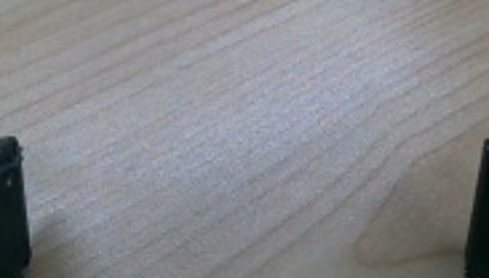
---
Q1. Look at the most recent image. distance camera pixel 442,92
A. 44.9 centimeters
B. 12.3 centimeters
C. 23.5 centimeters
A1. B. 12.3 centimeters

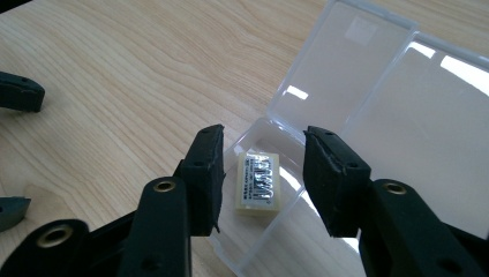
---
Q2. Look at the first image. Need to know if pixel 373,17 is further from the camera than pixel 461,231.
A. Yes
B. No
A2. A. Yes

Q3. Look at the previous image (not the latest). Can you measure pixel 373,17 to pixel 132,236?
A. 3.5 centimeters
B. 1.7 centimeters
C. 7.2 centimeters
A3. C. 7.2 centimeters

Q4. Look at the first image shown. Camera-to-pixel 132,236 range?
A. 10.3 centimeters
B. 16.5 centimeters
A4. A. 10.3 centimeters

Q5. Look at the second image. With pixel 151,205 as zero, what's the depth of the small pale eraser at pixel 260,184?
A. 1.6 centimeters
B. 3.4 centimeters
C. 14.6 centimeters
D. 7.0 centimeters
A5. D. 7.0 centimeters

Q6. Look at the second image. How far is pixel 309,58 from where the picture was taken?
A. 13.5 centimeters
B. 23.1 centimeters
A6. A. 13.5 centimeters

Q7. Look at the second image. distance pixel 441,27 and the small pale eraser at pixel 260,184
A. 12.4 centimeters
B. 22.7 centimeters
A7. B. 22.7 centimeters

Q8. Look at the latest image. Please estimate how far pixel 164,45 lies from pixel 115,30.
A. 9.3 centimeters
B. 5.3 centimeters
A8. B. 5.3 centimeters

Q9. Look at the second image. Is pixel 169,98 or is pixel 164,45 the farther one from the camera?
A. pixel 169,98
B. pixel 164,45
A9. B. pixel 164,45

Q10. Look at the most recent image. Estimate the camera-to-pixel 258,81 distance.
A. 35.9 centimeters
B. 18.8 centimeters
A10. B. 18.8 centimeters

